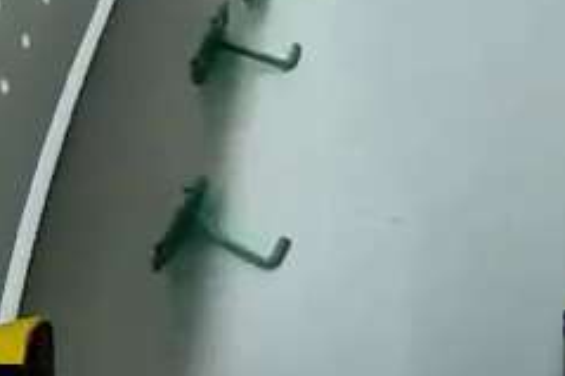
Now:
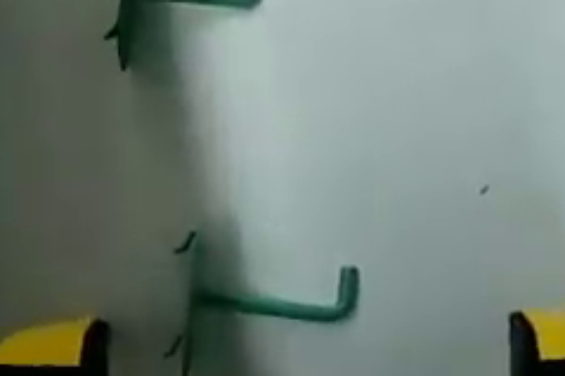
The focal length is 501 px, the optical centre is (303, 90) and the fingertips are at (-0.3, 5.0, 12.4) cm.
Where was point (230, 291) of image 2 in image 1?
[209, 224]
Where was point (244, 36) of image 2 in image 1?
[276, 85]
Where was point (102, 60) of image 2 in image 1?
[184, 75]
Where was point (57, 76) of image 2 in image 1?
[153, 78]
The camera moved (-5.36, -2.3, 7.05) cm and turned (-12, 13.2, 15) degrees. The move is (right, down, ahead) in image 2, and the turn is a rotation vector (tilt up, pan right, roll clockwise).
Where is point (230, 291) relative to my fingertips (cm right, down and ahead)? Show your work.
Same point in image 1: (209, 224)
Lens distortion: large, but it has little effect on this depth
With the camera's turn undone = (209, 224) rotated by (12, -13.2, -15) degrees = (116, 157)
Shift in y = 157 - 291 = -134 px
Pixels from centre = 157 - 90 = 67 px
Depth = (focal length * move down - pixels from centre * move ahead) / shift = (501 * (-2.3) - 67 * 7.05) / (-134) = (-1152.3 - 472.35) / (-134) = -1624.65 / (-134) = 12.1 cm
Right of the camera ≈ -1.9 cm
Down from the camera ≈ 5.2 cm
From the fingertips = (right, down, depth) - fingertips = (-1.9, 5.2, 12.1) - (-0.3, 5.0, 12.4) = (-1.6, 0.2, -0.3) cm
Would the fingertips close on that exact spot? yes
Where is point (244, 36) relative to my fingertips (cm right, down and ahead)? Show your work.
Same point in image 1: (276, 85)
Lens distortion: small
With the camera's turn undone = (276, 85) rotated by (12, -13.2, -15) degrees = (141, 0)
Shift in x = 141 - 244 = -103 px
Pixels from centre = 141 - 303 = -162 px
Depth = (focal length * move right - pixels from centre * move ahead) / shift = (501 * (-5.36) - (-162) * 7.05) / (-103) = (-2685.36 - (-1142.1)) / (-103) = -1543.26 / (-103) = 15.0 cm
Right of the camera = (x - centre x) * depth / focal length = (244 - 303) * 15.0 / 501 = -1.8 cm
Down from the camera = (y - centre y) * depth / focal length = (36 - 90) * 15.0 / 501 = -1.6 cm
From the fingertips = (right, down, depth) - fingertips = (-1.8, -1.6, 15.0) - (-0.3, 5.0, 12.4) = (-1.5, -6.6, 2.6) cm
Would the fingertips close on that exact spot? no
